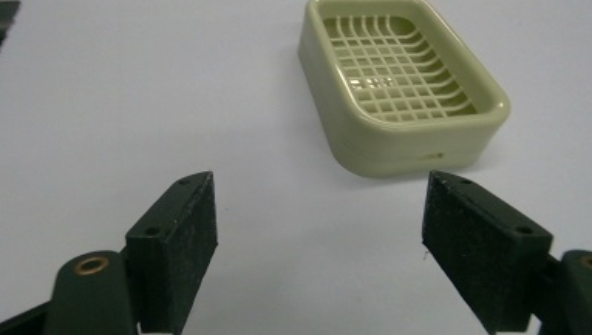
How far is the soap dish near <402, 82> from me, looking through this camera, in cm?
20.2 cm
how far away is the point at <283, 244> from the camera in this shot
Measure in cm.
14.7 cm
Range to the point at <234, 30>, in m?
0.241 m
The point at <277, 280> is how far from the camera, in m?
0.137 m
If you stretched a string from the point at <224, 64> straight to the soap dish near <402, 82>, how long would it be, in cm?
11.2 cm
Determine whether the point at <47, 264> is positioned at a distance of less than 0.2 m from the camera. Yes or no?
yes
